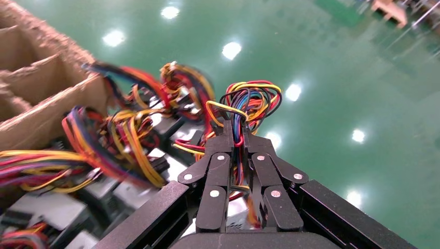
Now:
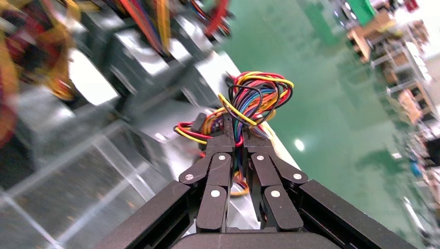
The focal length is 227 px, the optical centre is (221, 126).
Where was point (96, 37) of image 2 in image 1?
[100, 201]
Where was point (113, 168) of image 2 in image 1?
out of view
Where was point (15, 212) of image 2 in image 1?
out of view
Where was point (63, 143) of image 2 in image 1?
out of view
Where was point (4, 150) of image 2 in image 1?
out of view
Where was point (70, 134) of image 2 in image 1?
out of view
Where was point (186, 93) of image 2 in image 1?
hidden
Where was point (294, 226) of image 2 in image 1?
on the gripper
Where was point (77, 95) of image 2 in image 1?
out of view
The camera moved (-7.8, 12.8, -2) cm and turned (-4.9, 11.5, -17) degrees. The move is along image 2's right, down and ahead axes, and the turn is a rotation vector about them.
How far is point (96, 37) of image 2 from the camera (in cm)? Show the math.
Same point in image 1: (100, 201)
Lens distortion: small
Corrected for the turn = (100, 201) rotated by (4.9, -11.5, 17) degrees = (20, 139)
Disparity in y = 139 - 37 = 102 px
Pixels from centre = 139 - 126 = 13 px
Depth = (focal length · move down - pixels from centre · move ahead) / disparity = (227 · 12.8 - 13 · (-2)) / 102 = (2905.6 - (-26)) / 102 = 2931.6 / 102 = 28.7 cm
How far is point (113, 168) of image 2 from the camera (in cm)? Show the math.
Same point in image 1: out of view, so can't triangulate
Estimated depth ≈ 36.9 cm
